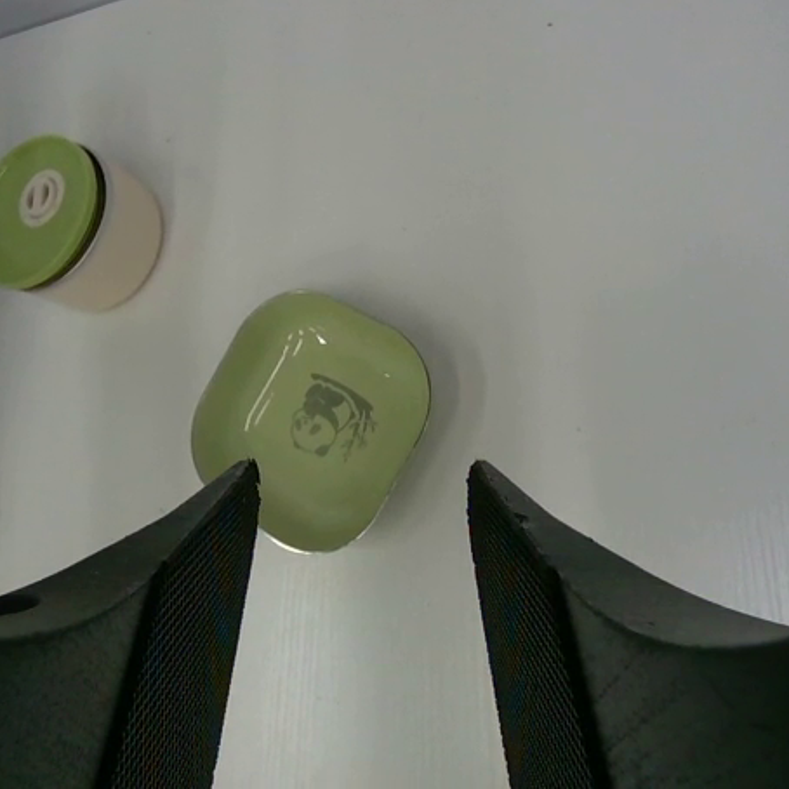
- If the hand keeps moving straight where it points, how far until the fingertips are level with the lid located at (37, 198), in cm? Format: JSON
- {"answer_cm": 32.4}
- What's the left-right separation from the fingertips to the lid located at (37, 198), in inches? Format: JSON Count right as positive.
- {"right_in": -9.2}
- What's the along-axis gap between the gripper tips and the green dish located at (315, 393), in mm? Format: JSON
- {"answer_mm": 200}
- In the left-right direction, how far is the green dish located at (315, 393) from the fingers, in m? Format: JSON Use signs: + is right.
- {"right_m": -0.035}
